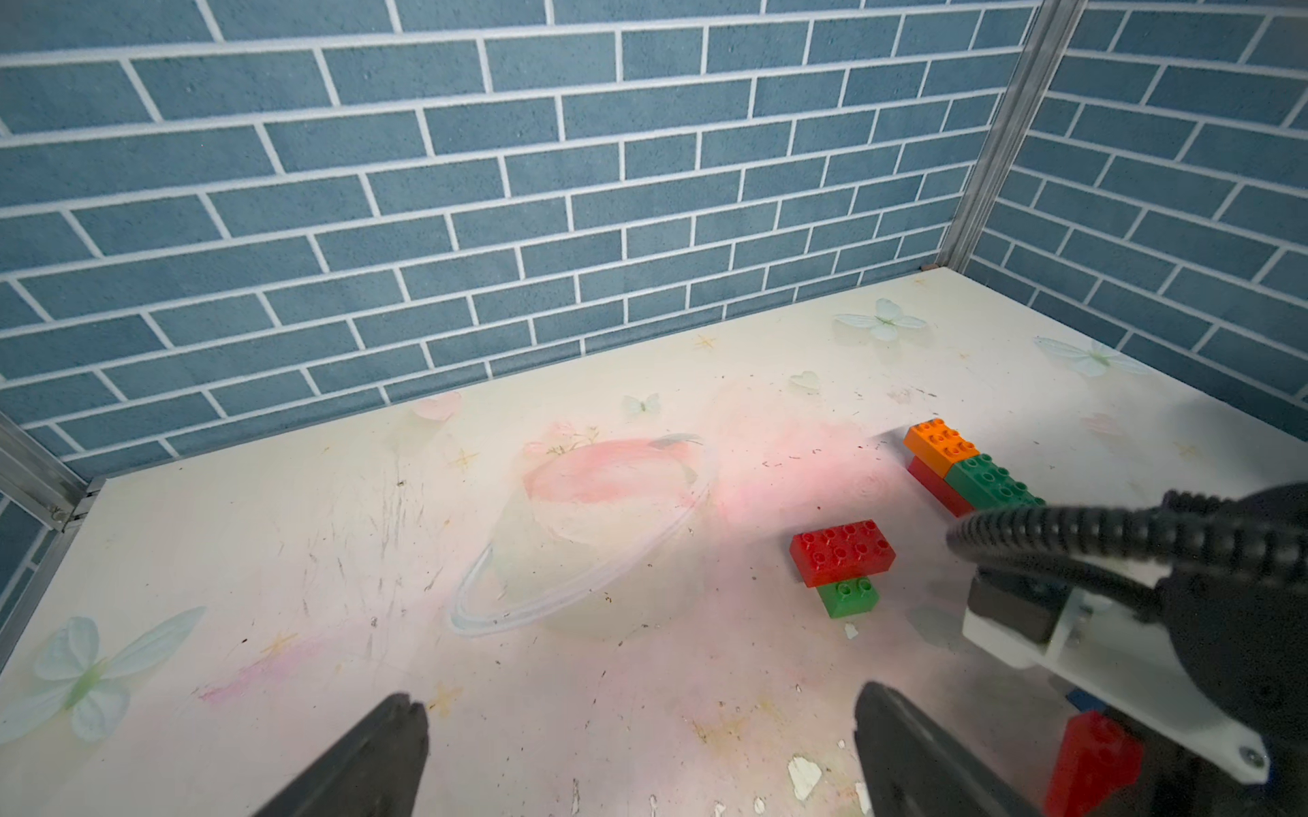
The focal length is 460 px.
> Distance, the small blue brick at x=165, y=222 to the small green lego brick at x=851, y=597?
608 millimetres
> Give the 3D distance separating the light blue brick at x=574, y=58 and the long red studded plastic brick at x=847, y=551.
454 millimetres
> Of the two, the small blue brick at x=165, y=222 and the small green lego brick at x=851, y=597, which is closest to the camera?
the small green lego brick
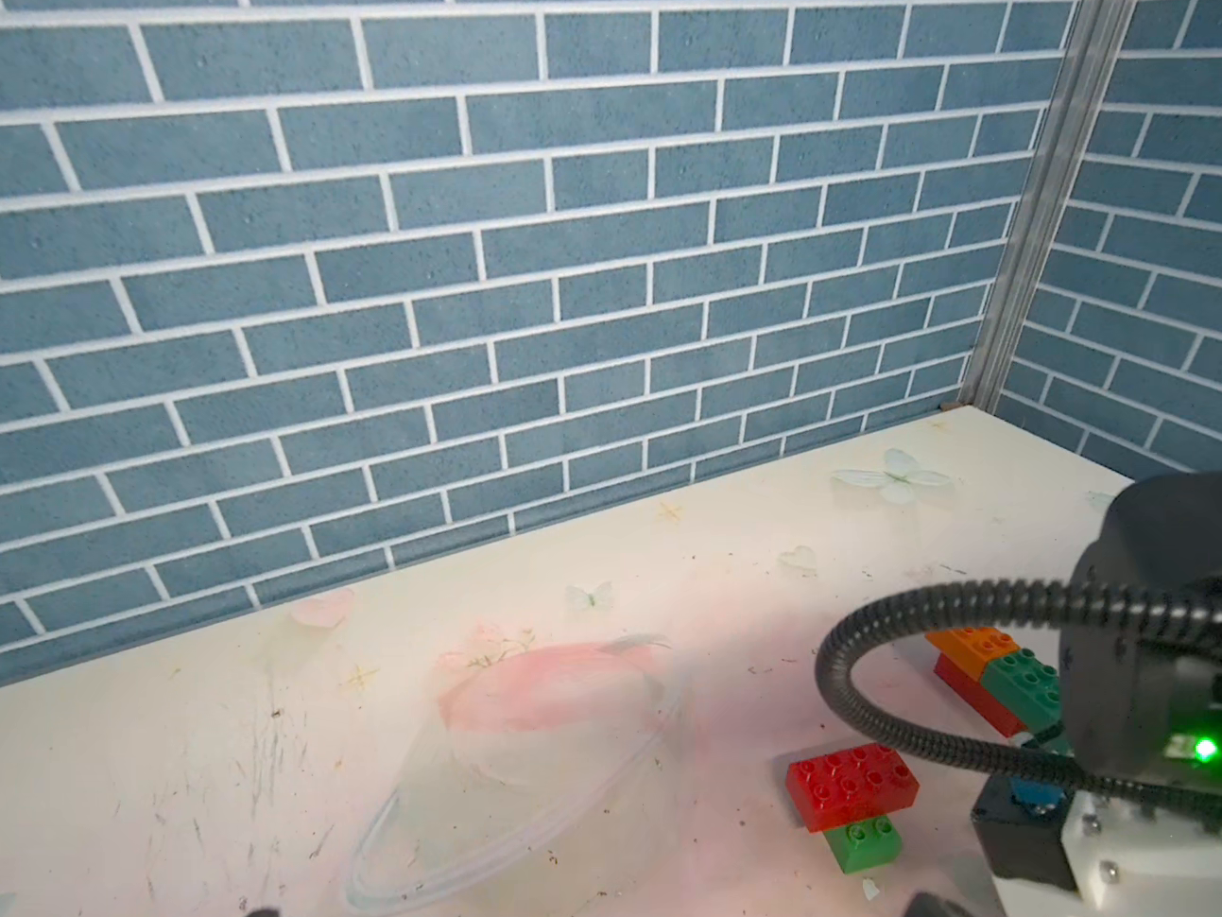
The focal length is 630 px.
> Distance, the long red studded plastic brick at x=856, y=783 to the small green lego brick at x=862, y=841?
28 millimetres
